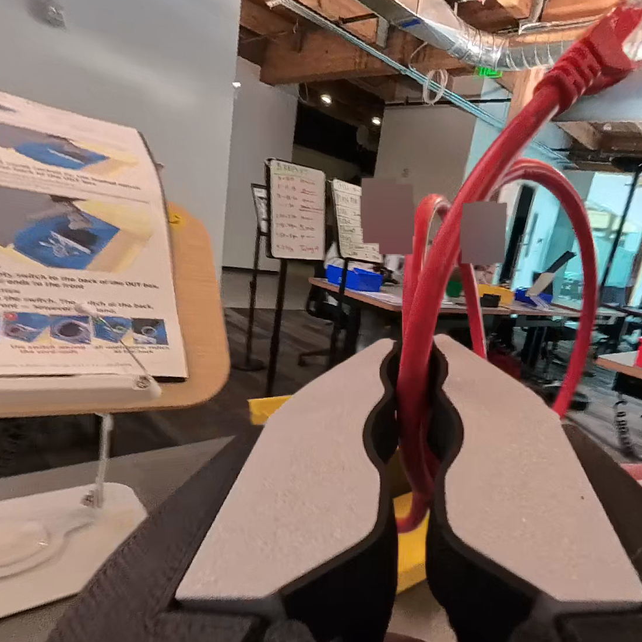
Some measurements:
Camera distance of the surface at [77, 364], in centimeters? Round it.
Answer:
I'd say 42 cm.
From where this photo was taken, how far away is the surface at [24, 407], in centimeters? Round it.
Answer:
Somewhere near 39 cm.
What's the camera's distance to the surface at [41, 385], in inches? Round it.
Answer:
Depth: 15 in.
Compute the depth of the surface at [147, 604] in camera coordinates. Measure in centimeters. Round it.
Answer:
Roughly 6 cm from the viewpoint.
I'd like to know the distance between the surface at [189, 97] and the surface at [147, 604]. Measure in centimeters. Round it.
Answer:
approx 511 cm
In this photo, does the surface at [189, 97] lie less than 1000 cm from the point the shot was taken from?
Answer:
Yes.
